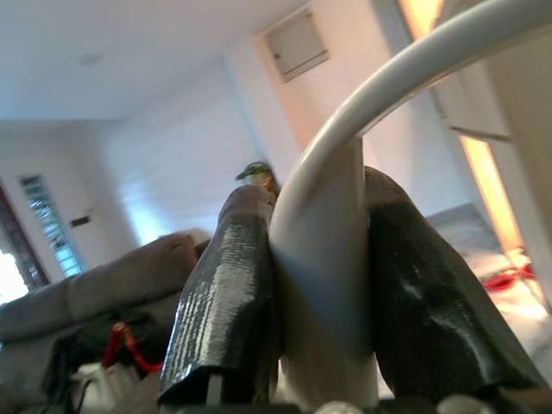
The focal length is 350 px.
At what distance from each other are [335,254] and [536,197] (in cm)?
107.5

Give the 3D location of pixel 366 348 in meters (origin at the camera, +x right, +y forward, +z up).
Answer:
(0.018, 0.069, -0.029)

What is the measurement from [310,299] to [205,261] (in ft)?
0.068

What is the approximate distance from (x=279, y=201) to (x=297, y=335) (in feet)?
0.089

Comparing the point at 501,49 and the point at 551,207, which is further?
the point at 551,207

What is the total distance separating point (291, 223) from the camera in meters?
0.062

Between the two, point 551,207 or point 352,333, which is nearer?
point 352,333

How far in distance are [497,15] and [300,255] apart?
0.064 metres

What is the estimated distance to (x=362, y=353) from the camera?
0.069 m

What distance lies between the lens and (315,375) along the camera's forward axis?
0.072 m

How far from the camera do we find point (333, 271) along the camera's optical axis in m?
0.064

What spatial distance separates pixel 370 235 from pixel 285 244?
0.016 m

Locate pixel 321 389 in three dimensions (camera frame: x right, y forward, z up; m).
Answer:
(0.010, 0.073, -0.039)

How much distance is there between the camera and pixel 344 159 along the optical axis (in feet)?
0.194

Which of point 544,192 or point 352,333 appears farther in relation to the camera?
point 544,192

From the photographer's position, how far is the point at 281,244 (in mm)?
64

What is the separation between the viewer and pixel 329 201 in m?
0.060

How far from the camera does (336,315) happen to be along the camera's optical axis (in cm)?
6.6

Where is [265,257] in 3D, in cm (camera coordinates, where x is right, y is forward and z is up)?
(-0.2, 6.3, -1.0)

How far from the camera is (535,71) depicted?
2.776ft

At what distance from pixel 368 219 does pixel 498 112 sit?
41.30 inches
